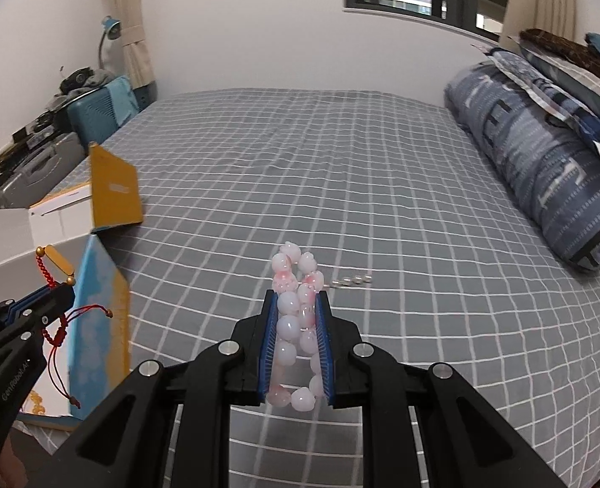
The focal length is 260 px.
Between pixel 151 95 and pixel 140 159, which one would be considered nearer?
pixel 140 159

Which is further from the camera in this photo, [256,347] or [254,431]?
[254,431]

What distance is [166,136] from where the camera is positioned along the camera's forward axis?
794 millimetres

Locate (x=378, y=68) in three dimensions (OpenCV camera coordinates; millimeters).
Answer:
(326, -720, 862)

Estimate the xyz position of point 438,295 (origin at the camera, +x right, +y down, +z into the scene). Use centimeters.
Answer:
(20.2, 7.6, 33.5)

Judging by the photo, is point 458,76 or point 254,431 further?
point 458,76

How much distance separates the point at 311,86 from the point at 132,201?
2.944 feet

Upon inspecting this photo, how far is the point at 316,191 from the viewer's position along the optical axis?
53.8 cm

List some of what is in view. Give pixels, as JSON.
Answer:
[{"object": "pink bead bracelet", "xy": [292, 319]}]

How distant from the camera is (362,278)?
1.181ft

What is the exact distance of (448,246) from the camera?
41.0 centimetres

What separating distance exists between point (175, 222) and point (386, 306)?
0.401 m

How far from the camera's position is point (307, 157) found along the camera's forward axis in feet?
2.127

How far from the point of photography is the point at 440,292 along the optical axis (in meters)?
0.340

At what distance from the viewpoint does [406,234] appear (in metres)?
0.437

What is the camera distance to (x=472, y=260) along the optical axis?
1.249ft

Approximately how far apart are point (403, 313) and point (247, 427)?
23.7 cm

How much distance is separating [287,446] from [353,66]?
3.860 ft
